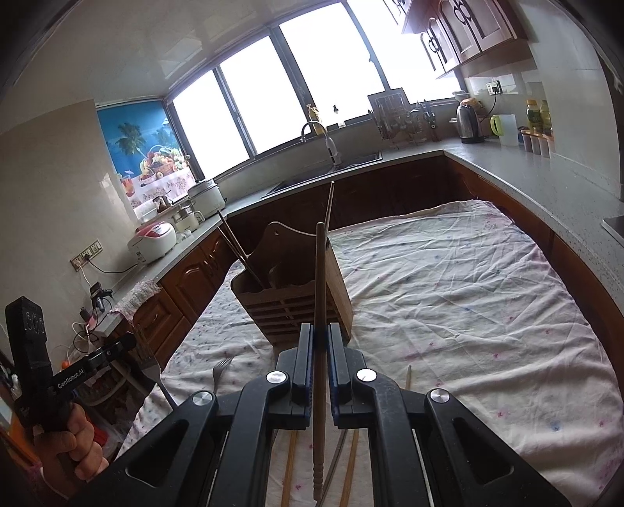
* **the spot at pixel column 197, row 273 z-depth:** 4.1 ft
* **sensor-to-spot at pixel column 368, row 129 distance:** 5.0 ft
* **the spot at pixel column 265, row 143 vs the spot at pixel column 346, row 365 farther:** the spot at pixel column 265, row 143
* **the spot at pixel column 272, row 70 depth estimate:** 5.1 ft
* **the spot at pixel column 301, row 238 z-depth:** 1.1 ft
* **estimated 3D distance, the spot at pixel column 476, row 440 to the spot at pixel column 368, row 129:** 6.1 ft
